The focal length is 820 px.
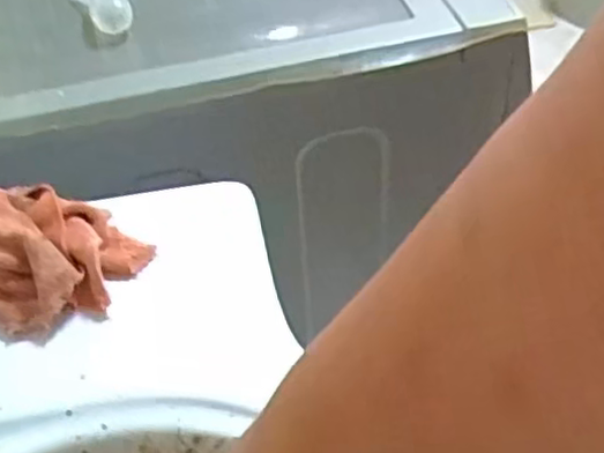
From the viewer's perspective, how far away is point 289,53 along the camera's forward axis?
62.0 centimetres

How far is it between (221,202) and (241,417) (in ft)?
0.544

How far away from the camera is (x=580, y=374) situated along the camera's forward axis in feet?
0.625

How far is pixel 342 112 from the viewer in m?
0.652

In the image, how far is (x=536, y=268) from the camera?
19.2 centimetres

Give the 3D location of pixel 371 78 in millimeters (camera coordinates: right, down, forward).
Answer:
(52, -112, 619)

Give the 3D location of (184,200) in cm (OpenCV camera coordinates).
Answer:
(-7.9, -1.8, 54.8)

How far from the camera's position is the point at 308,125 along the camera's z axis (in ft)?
2.165

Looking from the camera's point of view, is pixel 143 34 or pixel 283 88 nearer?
pixel 283 88

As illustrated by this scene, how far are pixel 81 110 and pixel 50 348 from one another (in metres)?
0.204

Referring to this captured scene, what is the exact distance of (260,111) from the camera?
63.1cm

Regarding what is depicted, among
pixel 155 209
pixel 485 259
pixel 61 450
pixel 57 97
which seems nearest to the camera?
pixel 485 259

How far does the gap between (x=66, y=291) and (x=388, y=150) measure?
34.6cm

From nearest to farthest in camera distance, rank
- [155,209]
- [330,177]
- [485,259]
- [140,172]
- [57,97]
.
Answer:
[485,259]
[155,209]
[57,97]
[140,172]
[330,177]

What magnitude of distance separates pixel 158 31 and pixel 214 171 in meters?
0.125

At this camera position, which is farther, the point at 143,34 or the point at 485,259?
the point at 143,34

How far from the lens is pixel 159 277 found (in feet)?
1.672

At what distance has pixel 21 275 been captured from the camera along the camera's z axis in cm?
47.1

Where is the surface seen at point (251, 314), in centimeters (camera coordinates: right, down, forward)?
(-3.1, 5.3, 49.3)

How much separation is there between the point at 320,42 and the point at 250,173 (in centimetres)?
13.4

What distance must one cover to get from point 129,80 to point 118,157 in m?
0.068

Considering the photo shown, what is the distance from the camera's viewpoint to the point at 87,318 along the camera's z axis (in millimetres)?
479

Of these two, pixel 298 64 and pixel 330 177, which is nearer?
pixel 298 64
